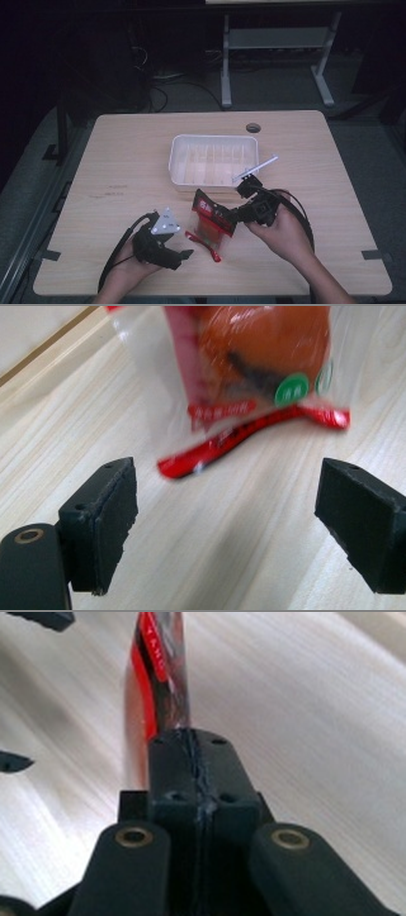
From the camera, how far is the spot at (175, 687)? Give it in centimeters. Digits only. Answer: 11.3
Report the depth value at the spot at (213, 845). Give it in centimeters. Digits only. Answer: 7.9
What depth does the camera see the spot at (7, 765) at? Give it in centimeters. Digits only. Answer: 18.4
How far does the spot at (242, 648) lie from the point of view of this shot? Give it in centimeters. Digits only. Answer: 22.8
